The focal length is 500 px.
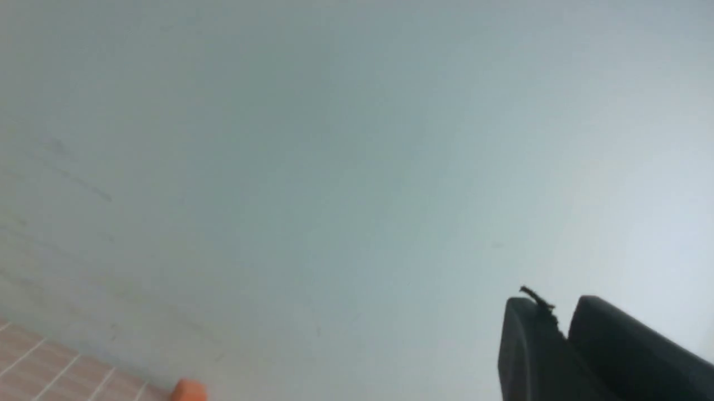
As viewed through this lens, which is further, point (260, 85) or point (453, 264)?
point (453, 264)

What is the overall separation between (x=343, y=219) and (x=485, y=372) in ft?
1.07

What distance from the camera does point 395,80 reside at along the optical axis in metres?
0.61

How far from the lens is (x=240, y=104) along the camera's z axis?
23.47 inches

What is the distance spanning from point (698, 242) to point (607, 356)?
2.548ft

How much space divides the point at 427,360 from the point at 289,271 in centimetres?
24.6

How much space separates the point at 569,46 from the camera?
24.71 inches

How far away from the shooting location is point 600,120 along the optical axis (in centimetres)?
65.9

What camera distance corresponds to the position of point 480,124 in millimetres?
640

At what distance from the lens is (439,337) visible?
72.4cm

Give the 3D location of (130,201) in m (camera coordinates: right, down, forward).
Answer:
(-0.272, 0.001, 0.613)

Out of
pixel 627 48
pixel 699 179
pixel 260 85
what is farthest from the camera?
pixel 699 179

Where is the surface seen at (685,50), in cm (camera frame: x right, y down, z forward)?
(42.1, -19.2, 64.9)

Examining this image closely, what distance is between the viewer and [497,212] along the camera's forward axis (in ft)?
2.22

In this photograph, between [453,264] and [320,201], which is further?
[453,264]

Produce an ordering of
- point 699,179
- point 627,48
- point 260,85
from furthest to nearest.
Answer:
point 699,179 → point 627,48 → point 260,85

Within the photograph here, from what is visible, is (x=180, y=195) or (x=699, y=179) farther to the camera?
(x=699, y=179)

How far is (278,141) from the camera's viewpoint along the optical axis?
0.61 meters

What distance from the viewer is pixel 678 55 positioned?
65.0 cm

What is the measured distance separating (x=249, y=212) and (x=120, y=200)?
0.496 ft

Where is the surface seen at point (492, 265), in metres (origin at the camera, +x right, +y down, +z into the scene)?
(0.188, 0.090, 0.700)

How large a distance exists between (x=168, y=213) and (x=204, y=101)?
145 mm

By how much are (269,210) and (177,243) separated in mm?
122
